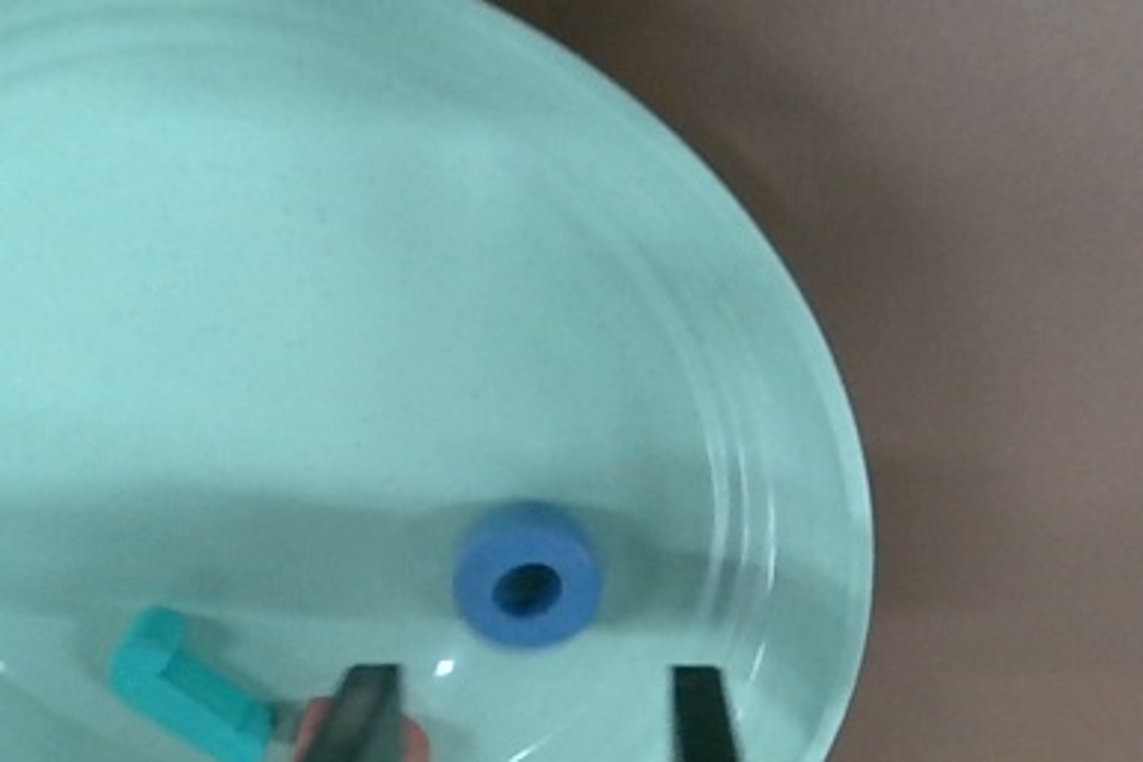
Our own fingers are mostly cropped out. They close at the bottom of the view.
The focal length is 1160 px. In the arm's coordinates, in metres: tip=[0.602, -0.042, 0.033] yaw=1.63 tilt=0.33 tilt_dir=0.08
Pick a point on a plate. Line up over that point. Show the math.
Plate: pixel (114, 263)
Where the gripper would land: (539, 605)
Offset right in the image: about -0.063 m
Offset up in the image: about 0.058 m
Image right, in the arm's axes = (cos(yaw), sin(yaw)) = (cos(1.63), sin(1.63)) = (-0.059, 0.998)
Image up, in the arm's axes = (-sin(yaw), cos(yaw)) = (-0.998, -0.059)
Move = offset right * image right + offset up * image up = -0.063 * (-0.059, 0.998) + 0.058 * (-0.998, -0.059) = (-0.054, -0.066) m
New position = tip + move = (0.602, -0.042) + (-0.054, -0.066) = (0.548, -0.108) m
Distance to move = sqrt((-0.054)^2 + (-0.066)^2) = 0.085 m
Lined up to begin with (within 0.02 m)? 0.085 >= 0.02, so no
